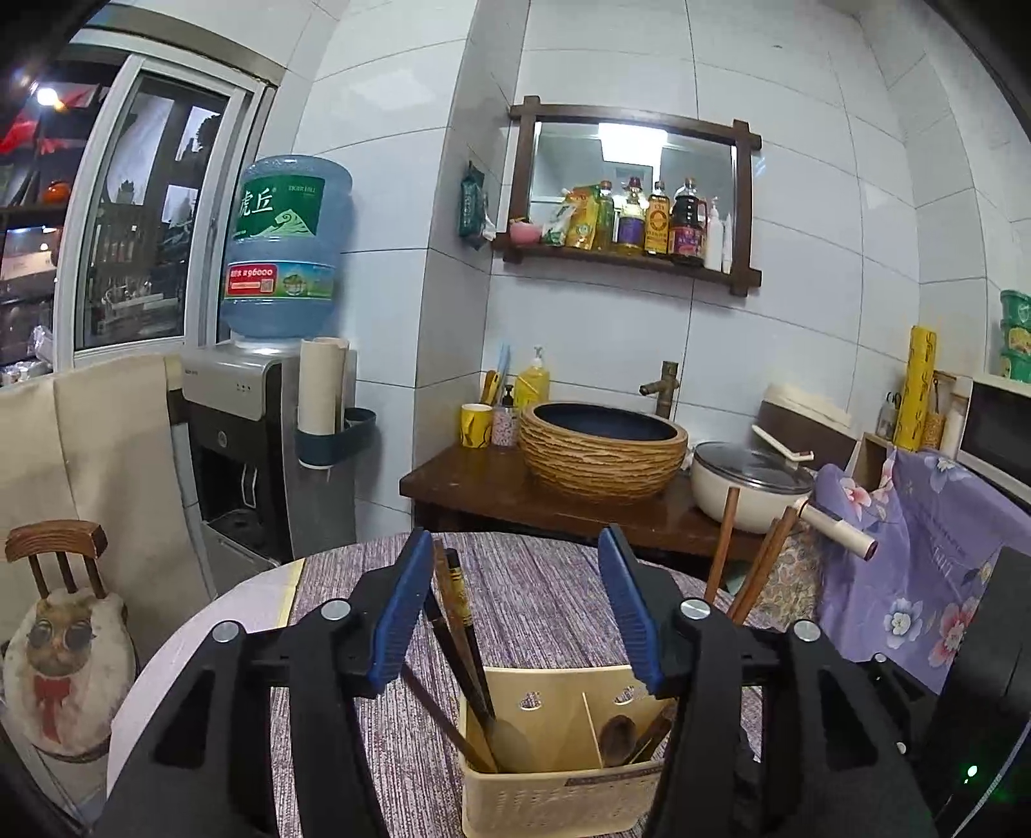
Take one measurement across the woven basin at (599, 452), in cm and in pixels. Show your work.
Actual size ≈ 34.5 cm
Edge pixels: (519, 436), (679, 467)
Apparent size = sqrt((679 - 519)^2 + (467 - 436)^2) = 163 px
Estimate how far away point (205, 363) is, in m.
0.605
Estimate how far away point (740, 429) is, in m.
1.046
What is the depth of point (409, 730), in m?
0.265
